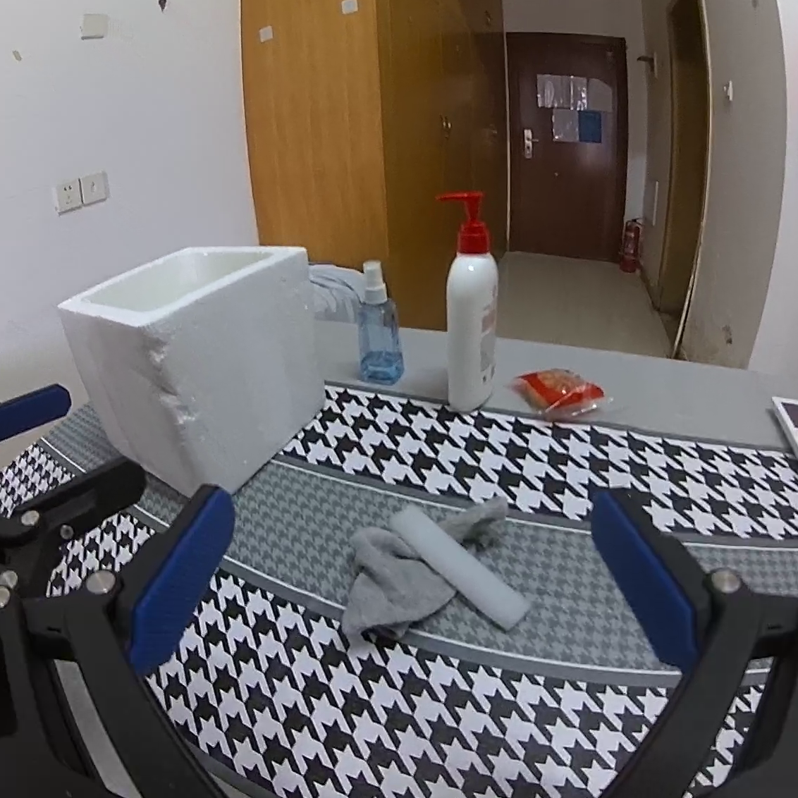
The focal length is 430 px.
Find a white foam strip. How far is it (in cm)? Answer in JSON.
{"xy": [460, 569], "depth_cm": 23.8}
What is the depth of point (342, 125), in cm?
131.4
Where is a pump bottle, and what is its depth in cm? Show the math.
Position in the image: (471, 329)
Endpoints: (445, 302), (497, 300)
Size in pixels = √((497 - 445)² + (302 - 300)²) = 52 px
Actual size ≈ 4.6 cm
Distance = focal length · actual size / size in pixels = 430 · 4.6 / 52 = 38.0 cm
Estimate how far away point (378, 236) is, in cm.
147.4
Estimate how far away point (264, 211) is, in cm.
158.8
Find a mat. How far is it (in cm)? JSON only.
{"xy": [552, 450], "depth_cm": 35.4}
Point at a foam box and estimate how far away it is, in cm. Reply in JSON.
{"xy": [206, 371], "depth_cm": 27.8}
